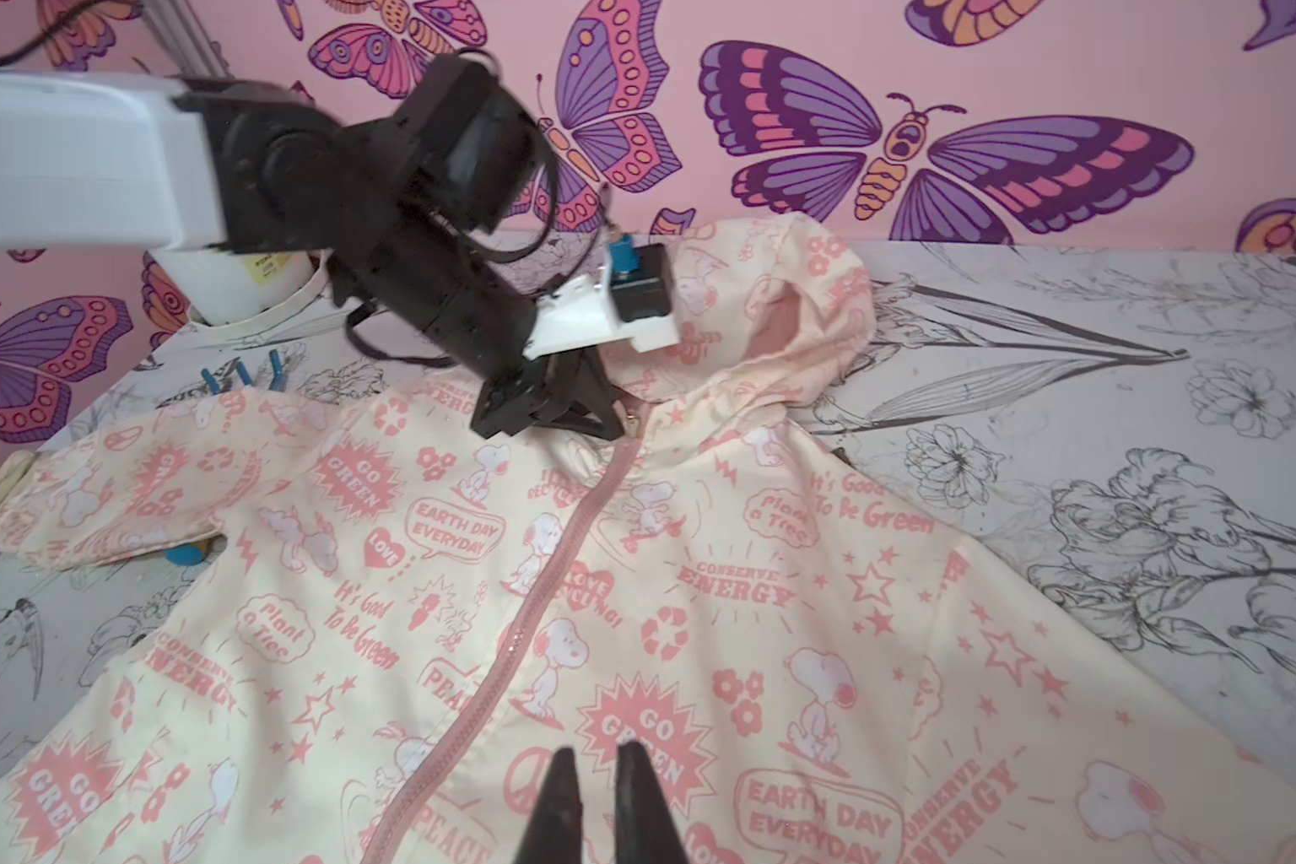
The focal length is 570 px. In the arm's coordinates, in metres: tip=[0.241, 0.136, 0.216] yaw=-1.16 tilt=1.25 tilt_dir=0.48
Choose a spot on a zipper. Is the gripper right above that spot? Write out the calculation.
Zipper: at (499, 675)
Going straight down, the gripper lands at: (599, 780)
Offset right in the image ≈ -0.100 m
Offset up in the image ≈ 0.113 m
Image right, in the arm's axes = (cos(yaw), sin(yaw)) = (cos(-1.16), sin(-1.16)) = (0.399, -0.917)
Image up, in the arm's axes = (-sin(yaw), cos(yaw)) = (0.917, 0.399)
Move = offset right * image right + offset up * image up = -0.100 * (0.399, -0.917) + 0.113 * (0.917, 0.399) = (0.064, 0.137) m
Goal = tip + move = (0.241, 0.136) + (0.064, 0.137) = (0.305, 0.273) m
Distance to move = sqrt(0.064^2 + 0.137^2) = 0.151 m
Lined up (within 0.02 m)? 0.151 >= 0.02, so no
